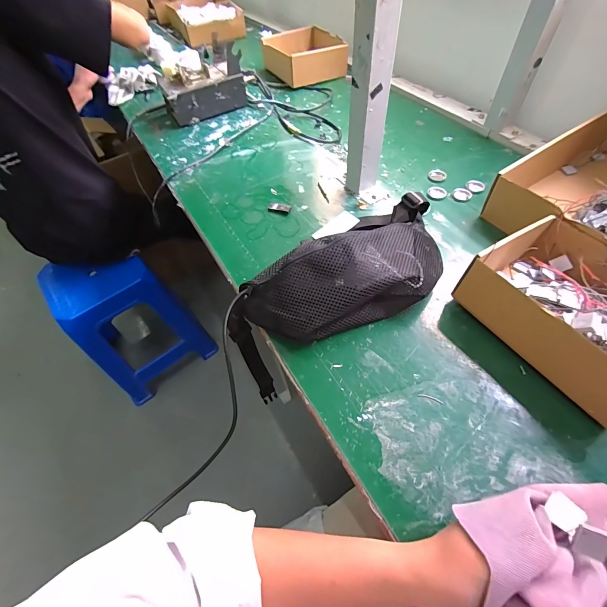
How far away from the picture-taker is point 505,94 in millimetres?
619

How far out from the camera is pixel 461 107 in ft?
2.455

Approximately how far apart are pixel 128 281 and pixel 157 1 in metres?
1.398

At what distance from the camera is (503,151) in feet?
2.100

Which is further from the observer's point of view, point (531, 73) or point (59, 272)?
point (59, 272)

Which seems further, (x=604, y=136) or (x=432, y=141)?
(x=432, y=141)

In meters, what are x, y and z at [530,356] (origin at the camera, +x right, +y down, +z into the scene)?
(0.250, 0.059, 0.351)

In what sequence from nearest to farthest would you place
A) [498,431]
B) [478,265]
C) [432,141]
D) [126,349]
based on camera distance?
[498,431], [478,265], [432,141], [126,349]

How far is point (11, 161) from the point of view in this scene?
0.697 m

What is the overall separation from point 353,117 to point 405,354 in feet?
1.180

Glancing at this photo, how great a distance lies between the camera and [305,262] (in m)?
0.379

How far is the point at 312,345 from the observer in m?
0.397

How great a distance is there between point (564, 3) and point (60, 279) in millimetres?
1306

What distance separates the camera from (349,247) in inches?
14.98

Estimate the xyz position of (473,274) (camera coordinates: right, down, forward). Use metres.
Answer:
(0.198, -0.034, 0.373)

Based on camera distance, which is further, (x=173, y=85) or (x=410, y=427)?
(x=173, y=85)

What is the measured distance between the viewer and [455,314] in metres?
0.410

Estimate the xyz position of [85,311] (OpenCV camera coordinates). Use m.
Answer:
(-0.606, 0.023, 0.875)

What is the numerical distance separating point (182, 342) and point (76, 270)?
0.397 metres

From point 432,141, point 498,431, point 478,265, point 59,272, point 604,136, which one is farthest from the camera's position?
point 59,272

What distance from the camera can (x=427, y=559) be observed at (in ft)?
0.746

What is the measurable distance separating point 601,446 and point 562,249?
0.253 metres

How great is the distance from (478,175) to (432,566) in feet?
2.021
